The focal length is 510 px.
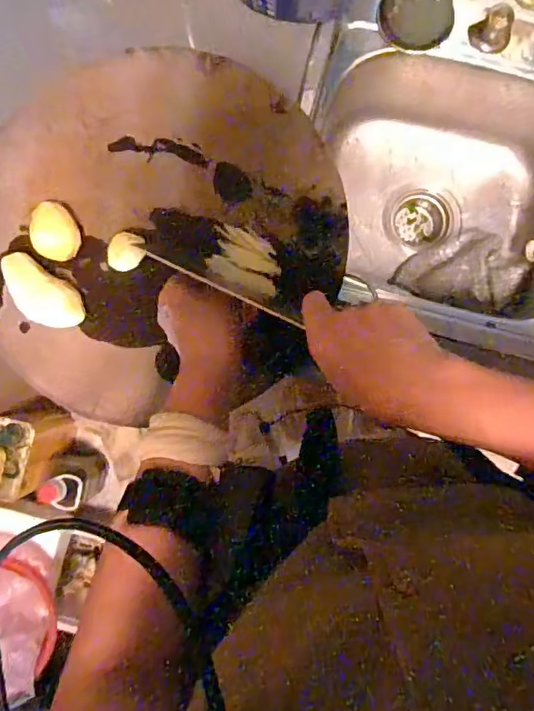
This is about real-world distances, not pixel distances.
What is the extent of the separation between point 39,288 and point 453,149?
1.874ft

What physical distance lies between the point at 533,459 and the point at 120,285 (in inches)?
14.81

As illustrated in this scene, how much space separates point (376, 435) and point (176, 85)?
1.290 ft

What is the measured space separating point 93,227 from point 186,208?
90 mm

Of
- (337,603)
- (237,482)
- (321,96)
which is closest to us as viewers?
(337,603)

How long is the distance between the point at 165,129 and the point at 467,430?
0.397m

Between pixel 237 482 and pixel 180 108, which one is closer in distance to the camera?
pixel 237 482

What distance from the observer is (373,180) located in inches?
27.41

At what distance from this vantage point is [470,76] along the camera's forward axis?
589mm

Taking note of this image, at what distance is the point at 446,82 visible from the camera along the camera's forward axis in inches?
23.53

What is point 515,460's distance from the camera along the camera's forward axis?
31.6cm

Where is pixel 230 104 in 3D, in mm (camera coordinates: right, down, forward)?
(-37, -250, 502)

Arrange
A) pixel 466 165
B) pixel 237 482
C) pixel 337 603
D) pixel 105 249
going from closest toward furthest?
pixel 337 603 → pixel 237 482 → pixel 105 249 → pixel 466 165

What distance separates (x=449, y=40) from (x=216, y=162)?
308 millimetres

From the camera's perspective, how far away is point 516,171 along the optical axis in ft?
2.240

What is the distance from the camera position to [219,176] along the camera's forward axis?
1.655 ft

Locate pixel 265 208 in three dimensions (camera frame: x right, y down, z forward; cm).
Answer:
(-0.2, -14.5, 50.2)

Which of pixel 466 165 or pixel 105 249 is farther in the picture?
pixel 466 165

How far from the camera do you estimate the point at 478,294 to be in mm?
656

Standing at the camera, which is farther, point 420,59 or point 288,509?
point 420,59

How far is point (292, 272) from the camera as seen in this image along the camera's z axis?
1.628 feet

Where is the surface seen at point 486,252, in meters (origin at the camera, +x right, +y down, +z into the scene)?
(0.278, -0.131, 0.638)

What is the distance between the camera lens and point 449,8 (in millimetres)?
547
